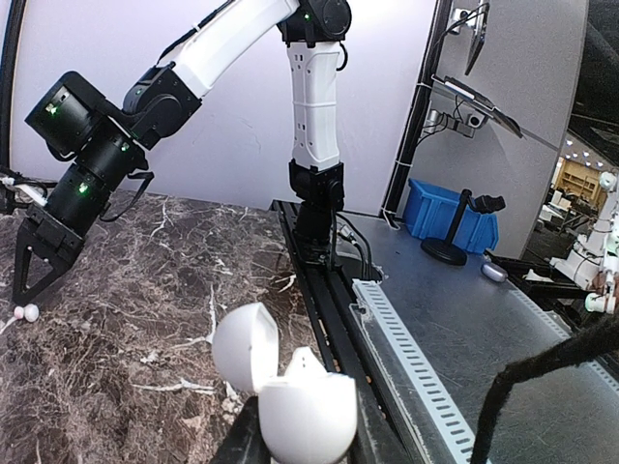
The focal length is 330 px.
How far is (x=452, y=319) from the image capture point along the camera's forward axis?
44.6 cm

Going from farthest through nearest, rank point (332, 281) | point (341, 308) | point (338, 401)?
point (332, 281) > point (341, 308) > point (338, 401)

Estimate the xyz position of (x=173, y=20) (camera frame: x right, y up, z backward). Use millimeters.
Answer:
(-274, 457, -575)

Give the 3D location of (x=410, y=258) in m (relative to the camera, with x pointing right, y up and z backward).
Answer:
(0.215, -0.049, -0.628)

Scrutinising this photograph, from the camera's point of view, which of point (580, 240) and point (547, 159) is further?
point (547, 159)

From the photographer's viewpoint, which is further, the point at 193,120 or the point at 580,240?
the point at 580,240

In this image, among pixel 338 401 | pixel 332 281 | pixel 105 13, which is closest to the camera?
pixel 338 401

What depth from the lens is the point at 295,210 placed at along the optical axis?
74.7 centimetres

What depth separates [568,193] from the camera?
4.300 m

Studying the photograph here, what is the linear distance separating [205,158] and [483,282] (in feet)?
2.136

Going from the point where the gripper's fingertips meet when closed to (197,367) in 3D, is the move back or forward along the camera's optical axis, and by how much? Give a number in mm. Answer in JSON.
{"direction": "forward", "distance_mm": 181}

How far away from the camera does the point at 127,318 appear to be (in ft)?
0.995

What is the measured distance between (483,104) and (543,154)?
76.2cm

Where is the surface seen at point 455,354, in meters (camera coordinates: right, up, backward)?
(0.193, -0.151, -0.367)

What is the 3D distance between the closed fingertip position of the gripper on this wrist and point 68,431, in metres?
0.211

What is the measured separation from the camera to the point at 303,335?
0.355 metres

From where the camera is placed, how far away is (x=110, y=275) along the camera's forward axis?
359mm

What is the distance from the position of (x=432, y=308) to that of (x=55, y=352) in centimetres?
47.9

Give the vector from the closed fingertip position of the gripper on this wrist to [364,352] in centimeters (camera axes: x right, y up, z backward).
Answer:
(6.6, -7.6, -25.2)

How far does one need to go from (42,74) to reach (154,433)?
80.5cm

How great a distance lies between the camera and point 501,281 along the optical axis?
2.019ft

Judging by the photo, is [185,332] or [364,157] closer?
[185,332]

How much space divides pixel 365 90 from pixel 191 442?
0.739 metres

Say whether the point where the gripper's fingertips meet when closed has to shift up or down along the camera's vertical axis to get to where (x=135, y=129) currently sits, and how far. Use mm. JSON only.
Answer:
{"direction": "up", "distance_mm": 152}

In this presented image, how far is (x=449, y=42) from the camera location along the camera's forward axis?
772 millimetres

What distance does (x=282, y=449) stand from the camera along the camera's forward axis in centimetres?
6.4

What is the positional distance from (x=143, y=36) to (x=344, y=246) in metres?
0.620
